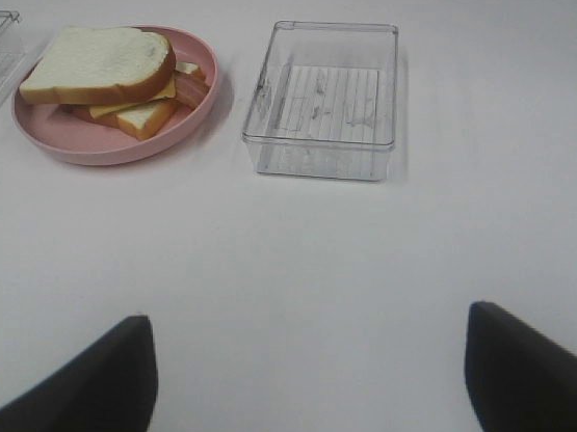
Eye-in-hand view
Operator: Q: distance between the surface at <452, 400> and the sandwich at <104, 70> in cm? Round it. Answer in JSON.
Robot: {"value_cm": 42}
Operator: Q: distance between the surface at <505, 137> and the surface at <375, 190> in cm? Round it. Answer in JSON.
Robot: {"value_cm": 14}
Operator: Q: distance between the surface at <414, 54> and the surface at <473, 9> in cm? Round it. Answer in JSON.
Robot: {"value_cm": 12}
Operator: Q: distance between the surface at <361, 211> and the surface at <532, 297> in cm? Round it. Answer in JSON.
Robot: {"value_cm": 15}
